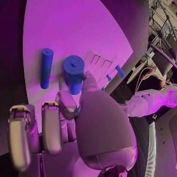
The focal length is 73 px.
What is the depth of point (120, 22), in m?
0.107
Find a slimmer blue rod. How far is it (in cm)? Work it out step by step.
Position in the image: (46, 67)
Edges: (44, 88), (48, 48)
Size in pixels = √((48 − 44)² + (88 − 48)²) = 40 px
True size ≈ 4.8 cm
Depth = focal length × true size / size in pixels = 73 × 4.8 / 40 = 8.8 cm
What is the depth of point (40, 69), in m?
0.093
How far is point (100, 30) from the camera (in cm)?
10.2
